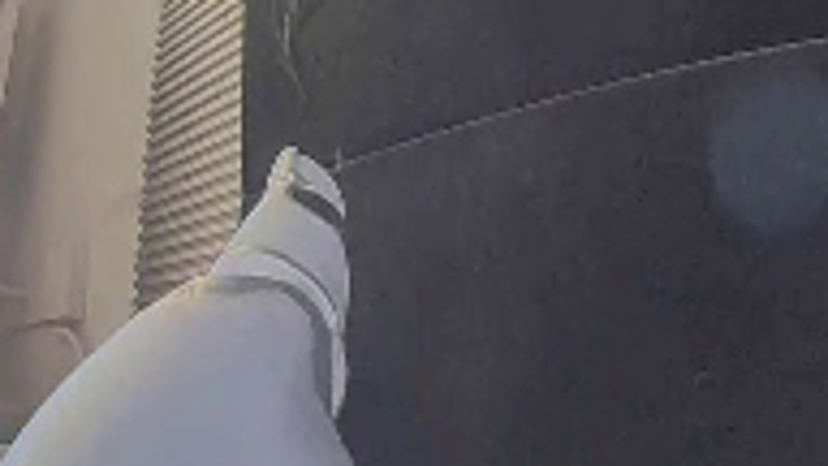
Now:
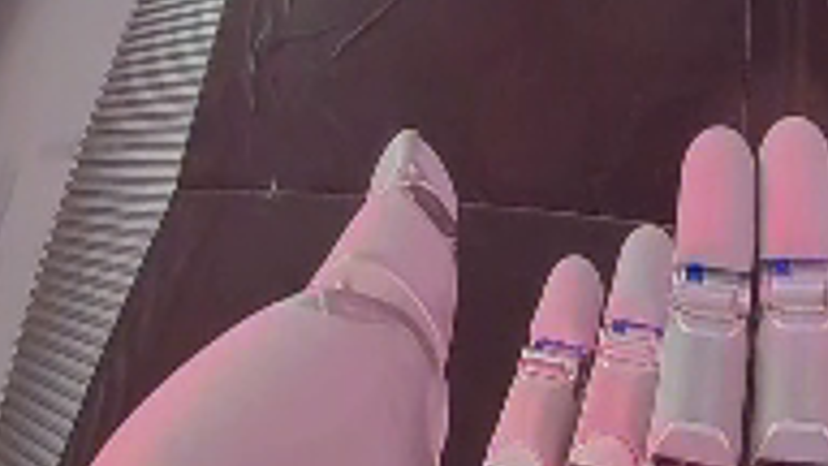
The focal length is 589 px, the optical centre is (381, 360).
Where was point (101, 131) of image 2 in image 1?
[157, 171]
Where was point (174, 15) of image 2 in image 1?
[198, 28]
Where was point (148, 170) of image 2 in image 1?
[212, 190]
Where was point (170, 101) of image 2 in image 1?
[215, 114]
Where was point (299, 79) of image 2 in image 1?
[341, 37]
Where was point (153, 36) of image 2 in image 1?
[183, 57]
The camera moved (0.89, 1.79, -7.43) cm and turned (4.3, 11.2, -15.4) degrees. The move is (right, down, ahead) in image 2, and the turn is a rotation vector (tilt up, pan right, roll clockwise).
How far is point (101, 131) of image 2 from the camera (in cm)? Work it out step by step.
Match in image 1: (157, 171)
Lens distortion: too large to triangulate
Depth ≈ 132.7 cm
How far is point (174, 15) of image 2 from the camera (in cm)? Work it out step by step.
Match in image 1: (198, 28)
Lens distortion: too large to triangulate
Depth ≈ 129.9 cm
